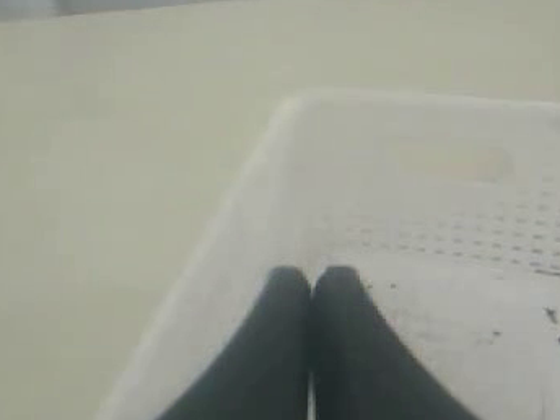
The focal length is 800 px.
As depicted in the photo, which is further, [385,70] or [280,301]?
[385,70]

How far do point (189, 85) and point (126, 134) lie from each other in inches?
2.67

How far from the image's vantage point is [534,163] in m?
0.369

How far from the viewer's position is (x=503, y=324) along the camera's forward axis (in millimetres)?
358

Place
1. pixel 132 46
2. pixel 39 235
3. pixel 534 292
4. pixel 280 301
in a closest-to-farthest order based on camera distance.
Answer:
pixel 280 301, pixel 534 292, pixel 39 235, pixel 132 46

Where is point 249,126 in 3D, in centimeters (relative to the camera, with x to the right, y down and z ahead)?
(-1.9, -5.3, 51.0)

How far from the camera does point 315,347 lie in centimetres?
9.6

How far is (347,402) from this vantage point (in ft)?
0.265

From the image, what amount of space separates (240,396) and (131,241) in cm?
35.7

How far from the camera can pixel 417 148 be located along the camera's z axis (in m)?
0.370

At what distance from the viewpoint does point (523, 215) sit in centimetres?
38.3

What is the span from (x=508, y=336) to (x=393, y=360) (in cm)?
28.0

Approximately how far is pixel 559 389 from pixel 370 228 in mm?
117

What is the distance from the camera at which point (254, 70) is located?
0.569 metres

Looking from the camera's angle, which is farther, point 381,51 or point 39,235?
point 381,51

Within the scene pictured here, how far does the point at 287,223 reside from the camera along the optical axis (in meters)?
0.383

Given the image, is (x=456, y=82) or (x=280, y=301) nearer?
(x=280, y=301)

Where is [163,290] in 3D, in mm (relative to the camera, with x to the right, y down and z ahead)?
(-56, 38, 397)

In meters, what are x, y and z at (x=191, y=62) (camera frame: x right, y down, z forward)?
(-0.066, -0.109, 0.586)

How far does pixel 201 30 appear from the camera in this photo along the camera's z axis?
2.070 feet

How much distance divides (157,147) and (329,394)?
0.422 meters

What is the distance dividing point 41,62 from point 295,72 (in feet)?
0.642

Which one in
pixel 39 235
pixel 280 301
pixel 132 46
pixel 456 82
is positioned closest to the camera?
pixel 280 301
